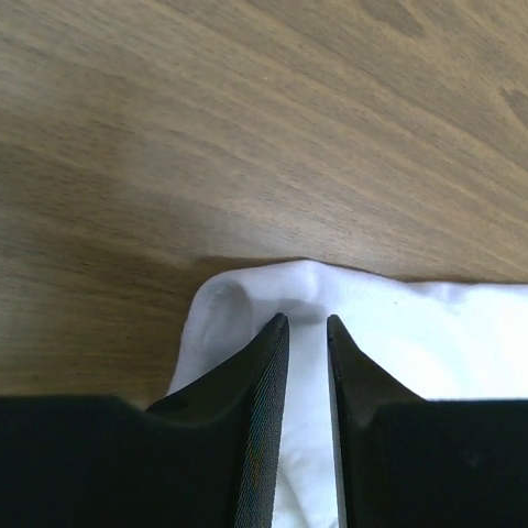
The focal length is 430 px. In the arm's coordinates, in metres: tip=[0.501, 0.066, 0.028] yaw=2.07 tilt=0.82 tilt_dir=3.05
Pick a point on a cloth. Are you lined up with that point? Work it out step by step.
Cloth: at (472, 341)
Going straight down, the gripper lands at: (297, 319)
Gap right in the picture ~ 0.094 m
Gap up in the picture ~ -0.028 m
Picture right, in the arm's axes = (cos(yaw), sin(yaw)) = (cos(2.07), sin(2.07)) = (-0.479, 0.878)
Picture up, in the arm's axes = (-sin(yaw), cos(yaw)) = (-0.878, -0.479)
Move = gap right * picture right + gap up * picture up = 0.094 * (-0.479, 0.878) + (-0.028) * (-0.878, -0.479) = (-0.020, 0.096) m
Goal = tip + move = (0.501, 0.066) + (-0.020, 0.096) = (0.481, 0.162) m
Distance to move = sqrt((-0.020)**2 + 0.096**2) = 0.098 m
Lined up (within 0.02 m)? 0.098 >= 0.02, so no
